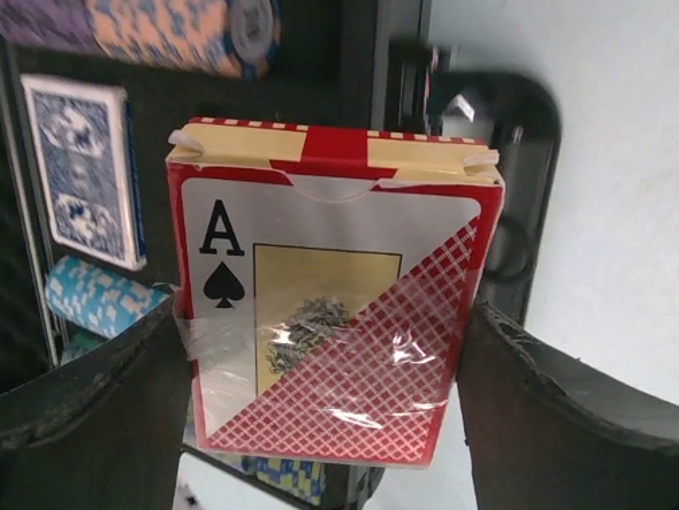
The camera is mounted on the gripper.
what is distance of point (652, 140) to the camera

About 21.3 cm

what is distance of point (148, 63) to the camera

About 23.7 cm

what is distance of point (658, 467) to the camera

About 5.4 cm

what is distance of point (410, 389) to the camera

About 14.4 cm

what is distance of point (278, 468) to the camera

About 28.7 cm

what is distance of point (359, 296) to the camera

About 12.9 cm

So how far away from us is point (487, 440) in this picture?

About 11.4 cm

